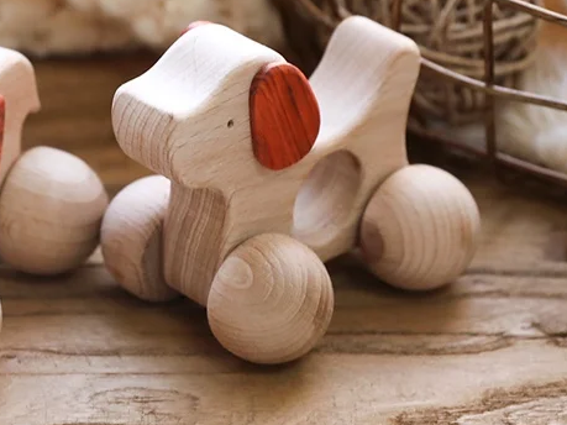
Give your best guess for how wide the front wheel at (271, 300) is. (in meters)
0.034
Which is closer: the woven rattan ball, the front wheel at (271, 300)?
front wheel
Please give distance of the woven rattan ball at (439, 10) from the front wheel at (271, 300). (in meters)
0.132
